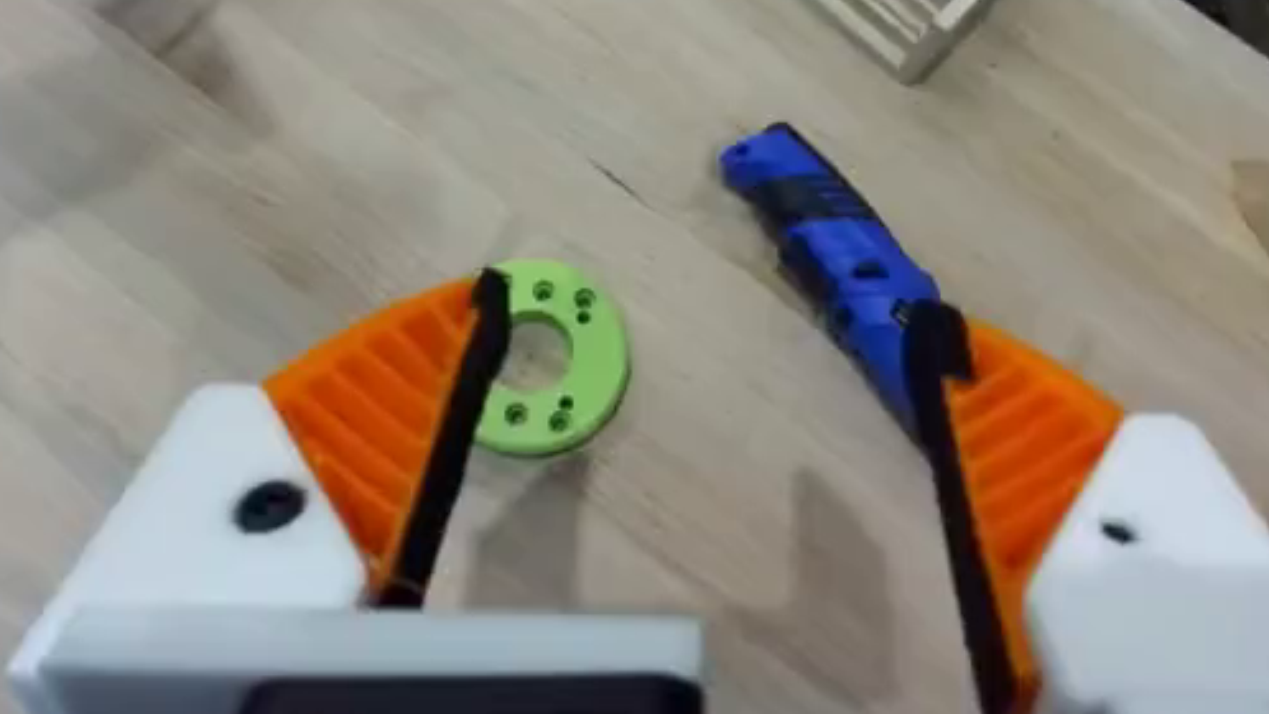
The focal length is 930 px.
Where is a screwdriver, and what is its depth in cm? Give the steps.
Position in the image: (831, 266)
Endpoints: (811, 301), (893, 237)
Apparent size = sqrt((893 - 811)^2 + (301 - 237)^2) = 104 px
Physical size: about 4.9 cm
Depth = focal length * physical size / apparent size = 930 * 4.9 / 104 = 43.8 cm
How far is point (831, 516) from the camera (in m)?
0.43
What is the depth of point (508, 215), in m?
0.45
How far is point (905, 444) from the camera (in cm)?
44.9
